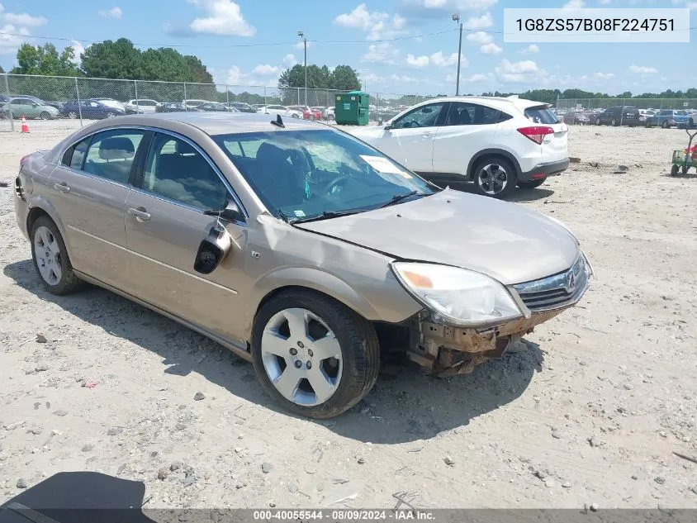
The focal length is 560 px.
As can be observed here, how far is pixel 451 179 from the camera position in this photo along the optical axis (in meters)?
10.5

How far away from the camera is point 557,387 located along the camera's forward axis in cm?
364

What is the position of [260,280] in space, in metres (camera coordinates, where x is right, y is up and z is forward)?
(-0.51, -0.11, 3.28)

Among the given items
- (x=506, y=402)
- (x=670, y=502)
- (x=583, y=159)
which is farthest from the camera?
(x=583, y=159)

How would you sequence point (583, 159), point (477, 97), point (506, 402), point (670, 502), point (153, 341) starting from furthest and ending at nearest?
point (583, 159), point (477, 97), point (153, 341), point (506, 402), point (670, 502)

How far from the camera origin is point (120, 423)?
10.7ft

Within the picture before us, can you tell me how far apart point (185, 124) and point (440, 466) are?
279 centimetres

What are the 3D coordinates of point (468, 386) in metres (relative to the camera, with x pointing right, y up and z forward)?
(0.78, -0.81, 3.64)

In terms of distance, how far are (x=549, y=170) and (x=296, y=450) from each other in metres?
8.23

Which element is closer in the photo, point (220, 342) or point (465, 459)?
point (465, 459)

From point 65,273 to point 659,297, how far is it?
5.33 m

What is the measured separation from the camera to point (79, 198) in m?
4.49

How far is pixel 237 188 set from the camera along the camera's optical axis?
3.46 m

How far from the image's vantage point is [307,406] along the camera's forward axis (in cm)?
322

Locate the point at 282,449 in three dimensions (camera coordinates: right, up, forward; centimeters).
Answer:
(-35, -101, 301)

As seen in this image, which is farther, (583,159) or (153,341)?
(583,159)

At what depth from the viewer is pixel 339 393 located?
3082 mm

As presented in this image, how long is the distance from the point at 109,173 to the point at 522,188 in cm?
890

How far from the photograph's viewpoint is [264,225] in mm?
3302

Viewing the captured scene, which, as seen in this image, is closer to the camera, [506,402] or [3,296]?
[506,402]

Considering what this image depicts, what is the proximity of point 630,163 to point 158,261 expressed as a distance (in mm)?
14459

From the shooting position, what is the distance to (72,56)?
252 feet

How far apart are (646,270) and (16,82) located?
27614 mm
